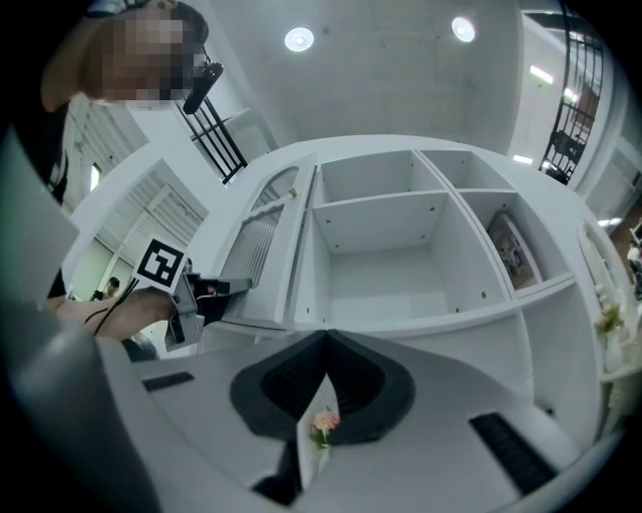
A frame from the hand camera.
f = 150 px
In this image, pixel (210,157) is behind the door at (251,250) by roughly 1317 mm.
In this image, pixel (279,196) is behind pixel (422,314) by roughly 109 mm.
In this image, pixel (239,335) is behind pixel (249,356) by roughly 342 mm.
